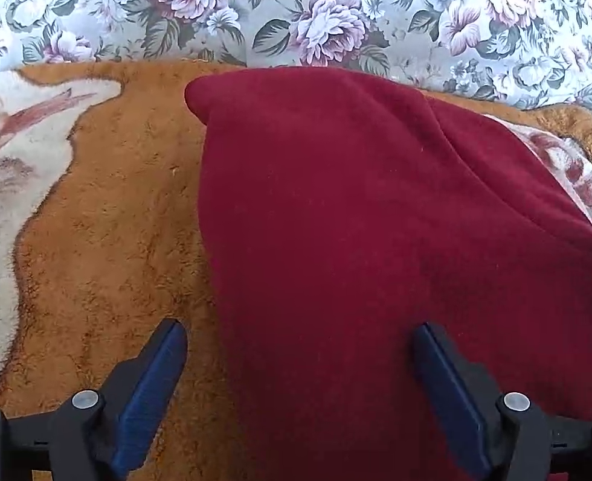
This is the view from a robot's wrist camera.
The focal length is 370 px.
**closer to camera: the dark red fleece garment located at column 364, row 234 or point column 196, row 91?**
The dark red fleece garment located at column 364, row 234.

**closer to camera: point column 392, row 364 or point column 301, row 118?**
Point column 392, row 364.

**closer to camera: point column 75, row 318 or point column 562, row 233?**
Point column 562, row 233.

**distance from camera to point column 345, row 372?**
9.8 cm.

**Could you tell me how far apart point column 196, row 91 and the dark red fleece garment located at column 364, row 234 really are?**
11.0 cm.

